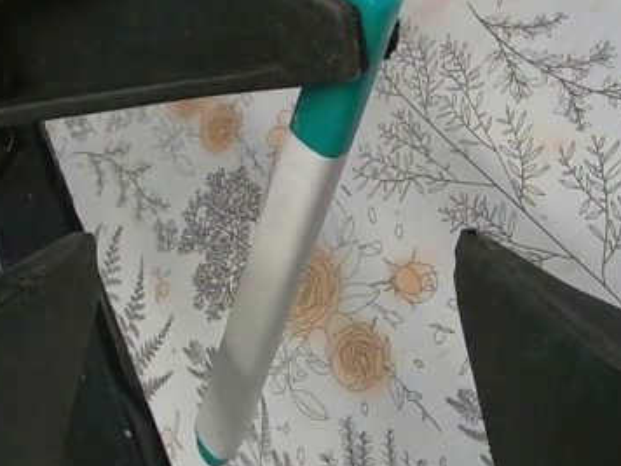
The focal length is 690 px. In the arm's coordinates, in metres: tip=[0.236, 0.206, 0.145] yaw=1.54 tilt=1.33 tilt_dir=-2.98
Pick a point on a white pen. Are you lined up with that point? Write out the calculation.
White pen: pixel (269, 283)
Where the gripper would land if lowered straight down: (276, 247)
Offset right in the picture ~ 0.003 m
Offset up in the picture ~ -0.010 m
Picture right, in the arm's axes = (cos(yaw), sin(yaw)) = (cos(1.54), sin(1.54)) = (0.031, 1.000)
Picture up, in the arm's axes = (-sin(yaw), cos(yaw)) = (-1.000, 0.031)
Move = offset right * picture right + offset up * picture up = 0.003 * (0.031, 1.000) + (-0.010) * (-1.000, 0.031) = (0.010, 0.003) m
New position = tip + move = (0.236, 0.206) + (0.010, 0.003) = (0.246, 0.209) m
Length of the move = sqrt(0.010**2 + 0.003**2) = 0.010 m
Lined up (within 0.02 m)? 0.010 < 0.02, so yes
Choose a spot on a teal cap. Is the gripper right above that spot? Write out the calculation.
Teal cap: pixel (339, 91)
Where the gripper would land if lowered straight down: (276, 247)
Offset right in the picture ~ 0.032 m
Offset up in the picture ~ 0.018 m
Picture right, in the arm's axes = (cos(yaw), sin(yaw)) = (cos(1.54), sin(1.54)) = (0.031, 1.000)
Picture up, in the arm's axes = (-sin(yaw), cos(yaw)) = (-1.000, 0.031)
Move = offset right * picture right + offset up * picture up = 0.032 * (0.031, 1.000) + 0.018 * (-1.000, 0.031) = (-0.017, 0.033) m
New position = tip + move = (0.236, 0.206) + (-0.017, 0.033) = (0.219, 0.239) m
Length of the move = sqrt((-0.017)**2 + 0.033**2) = 0.037 m
Lined up (within 0.02 m)? 0.037 >= 0.02, so no
